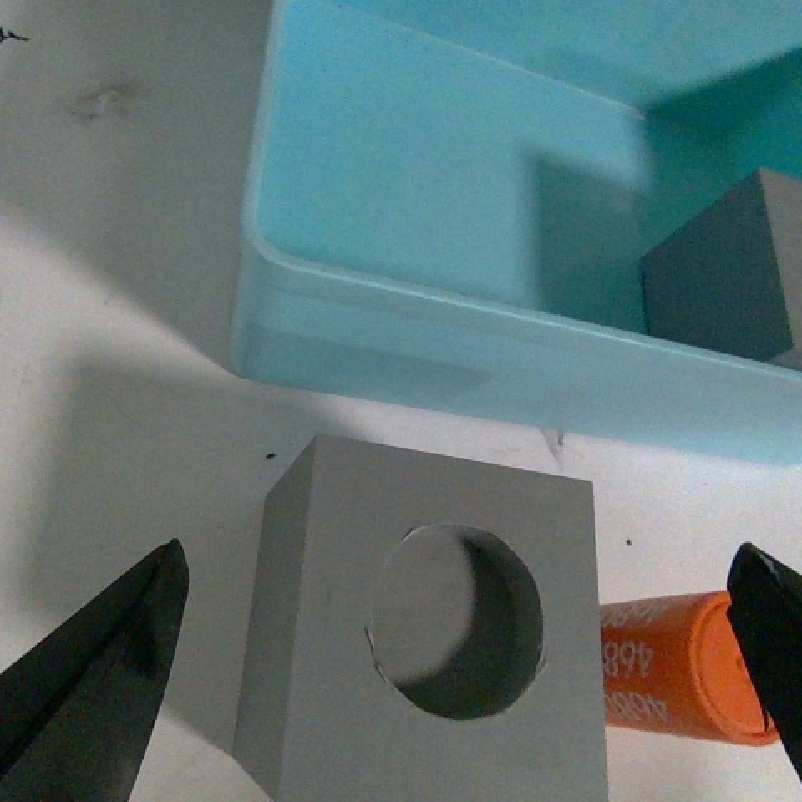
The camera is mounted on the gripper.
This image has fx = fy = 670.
Sweeping your eyes across this photo in one direction, from which side, left or right, should you start so that the round-recess cube at (428,645) is seen before the orange cylinder at (680,670)?
A) left
B) right
A
For someone behind the camera facing the same way, is the orange cylinder at (680,670) on their left-hand side?
A) no
B) yes
A
